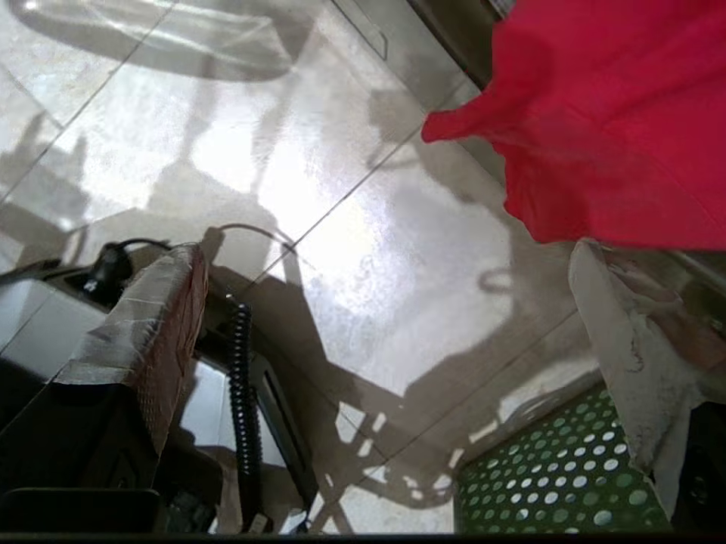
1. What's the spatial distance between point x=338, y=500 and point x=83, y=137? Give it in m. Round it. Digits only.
0.65
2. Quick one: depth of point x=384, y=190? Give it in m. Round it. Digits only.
0.66
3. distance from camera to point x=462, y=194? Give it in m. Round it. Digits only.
0.66
